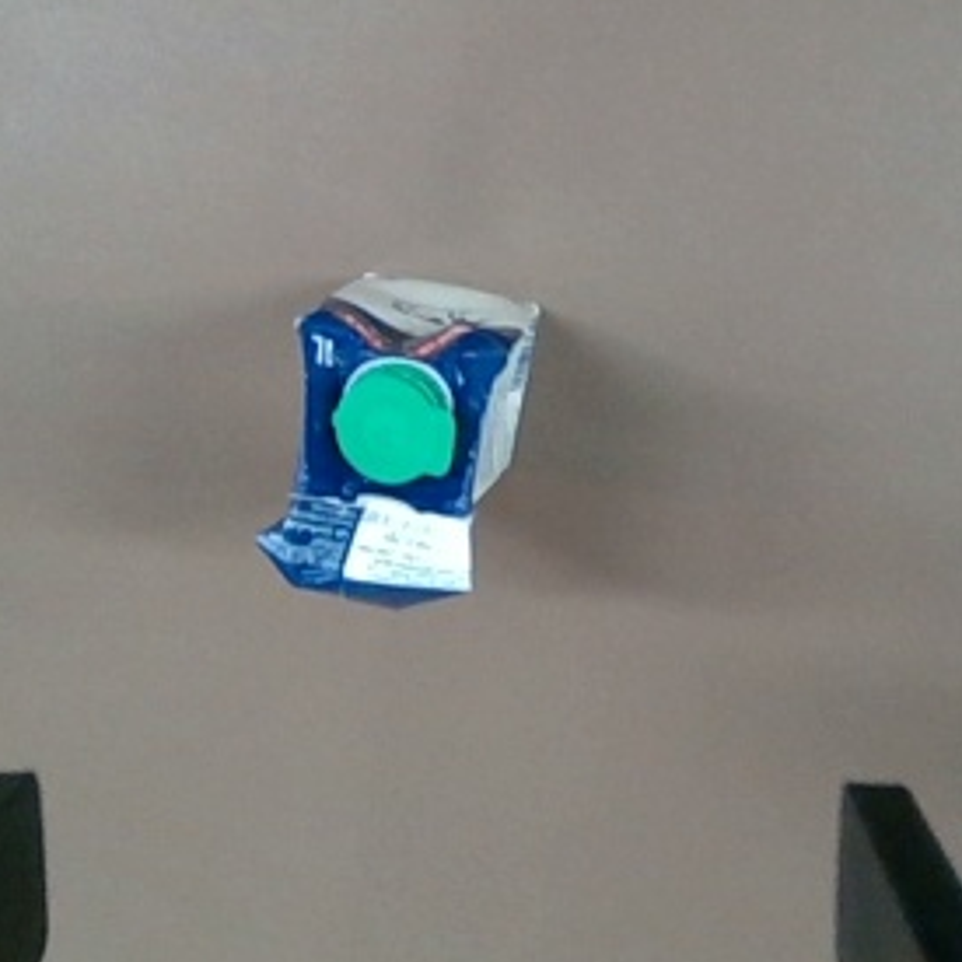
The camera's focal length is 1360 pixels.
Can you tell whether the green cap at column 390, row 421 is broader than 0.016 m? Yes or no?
Yes.

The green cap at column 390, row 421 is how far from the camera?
Close to 14.4 in.

